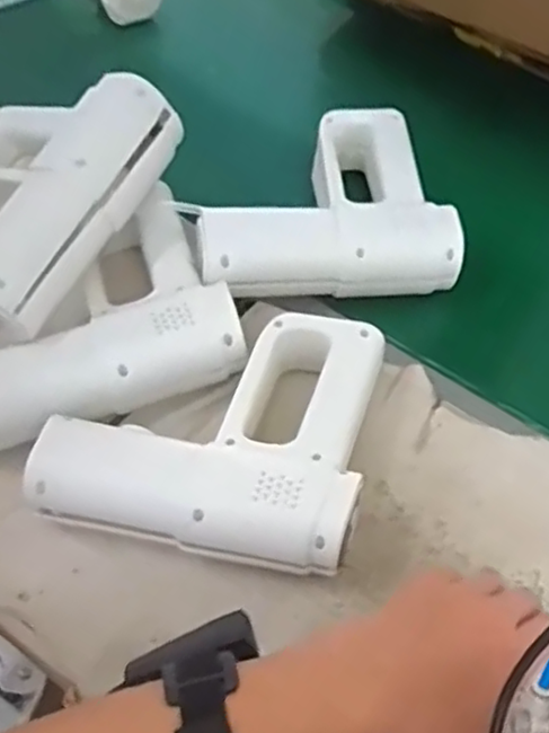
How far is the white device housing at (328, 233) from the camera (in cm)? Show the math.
Edges: (196, 219), (460, 219)
Actual span ≈ 22.3 cm
Apparent span = 460 - 196 = 264 px
Focal length ≈ 740 px
Depth = focal length * actual span / apparent span = 740 * 22.3 / 264 = 62.5 cm
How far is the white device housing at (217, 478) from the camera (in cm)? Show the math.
Edges: (23, 475), (362, 475)
Actual span ≈ 23.9 cm
Apparent span = 362 - 23 = 339 px
Depth = focal length * actual span / apparent span = 740 * 23.9 / 339 = 52.2 cm
